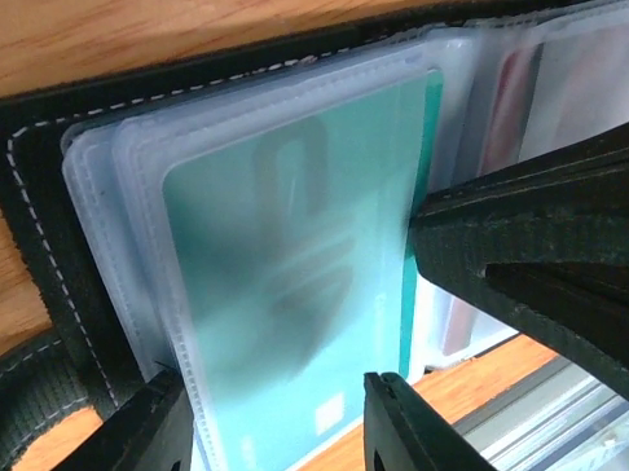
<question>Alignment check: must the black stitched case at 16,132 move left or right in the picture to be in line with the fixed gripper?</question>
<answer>right</answer>
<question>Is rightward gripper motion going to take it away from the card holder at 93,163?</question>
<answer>yes</answer>
